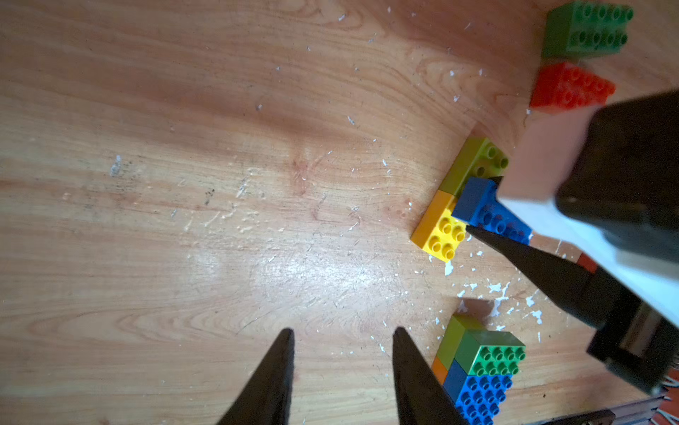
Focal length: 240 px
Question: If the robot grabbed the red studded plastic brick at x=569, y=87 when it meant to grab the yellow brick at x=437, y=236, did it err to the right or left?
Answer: right

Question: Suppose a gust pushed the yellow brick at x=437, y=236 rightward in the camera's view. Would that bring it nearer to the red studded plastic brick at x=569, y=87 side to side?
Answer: yes

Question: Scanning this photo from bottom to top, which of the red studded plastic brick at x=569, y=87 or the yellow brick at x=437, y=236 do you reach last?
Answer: the red studded plastic brick

